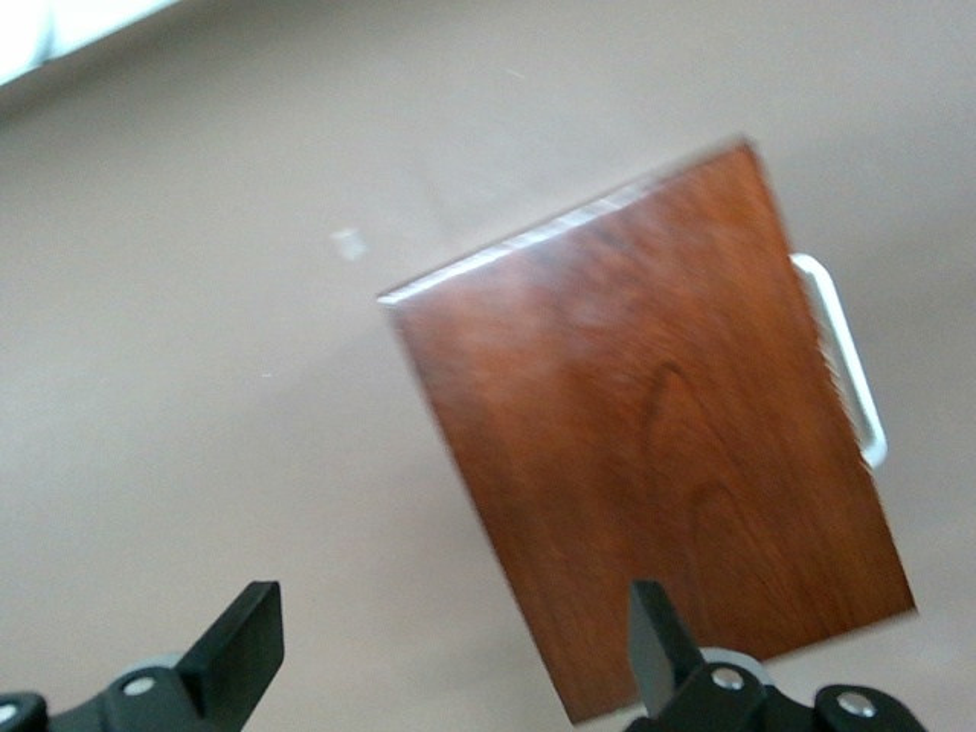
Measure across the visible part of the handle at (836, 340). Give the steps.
Physical size ~ 22.5 cm
Edges: (807, 255), (879, 465)
Size in pixels = sqrt((879 - 807)**2 + (465 - 255)**2) = 222 px
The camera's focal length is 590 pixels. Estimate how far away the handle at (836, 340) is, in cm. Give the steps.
Depth = focal length * physical size / size in pixels = 590 * 22.5 / 222 = 59.8 cm
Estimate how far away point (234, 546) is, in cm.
65.6
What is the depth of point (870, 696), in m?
0.09
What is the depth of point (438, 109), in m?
0.57
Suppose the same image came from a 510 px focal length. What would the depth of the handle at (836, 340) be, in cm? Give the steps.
Depth = focal length * physical size / size in pixels = 510 * 22.5 / 222 = 51.7 cm
